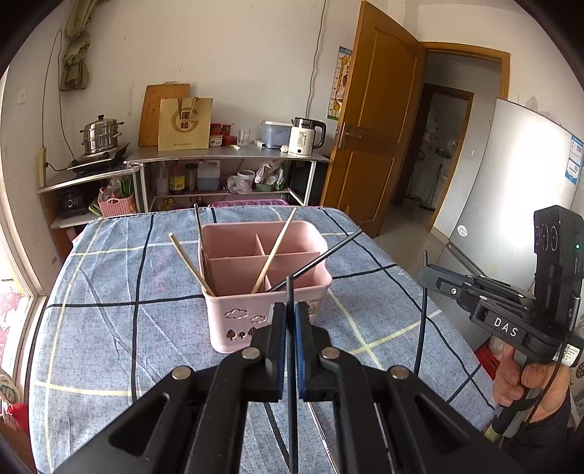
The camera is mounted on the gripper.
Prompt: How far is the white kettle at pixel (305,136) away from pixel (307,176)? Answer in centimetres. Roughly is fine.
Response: 32

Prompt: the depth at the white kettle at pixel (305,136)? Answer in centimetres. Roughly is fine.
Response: 118

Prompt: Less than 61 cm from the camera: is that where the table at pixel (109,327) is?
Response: Yep

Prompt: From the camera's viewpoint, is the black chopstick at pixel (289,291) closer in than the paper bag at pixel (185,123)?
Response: Yep

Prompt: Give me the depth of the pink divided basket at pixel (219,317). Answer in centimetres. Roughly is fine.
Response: 23

